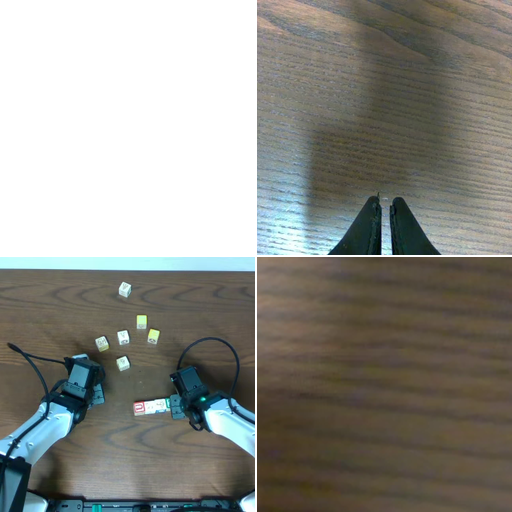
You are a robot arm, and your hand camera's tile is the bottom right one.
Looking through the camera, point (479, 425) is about 0.11 m away.
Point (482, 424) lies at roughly 0.11 m from the camera.
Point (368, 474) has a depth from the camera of 0.10 m.
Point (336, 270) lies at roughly 0.10 m from the camera.
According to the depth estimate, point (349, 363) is 0.10 m from the camera.
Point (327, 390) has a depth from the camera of 0.10 m.
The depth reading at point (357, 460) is 0.10 m.
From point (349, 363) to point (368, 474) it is 0.02 m.
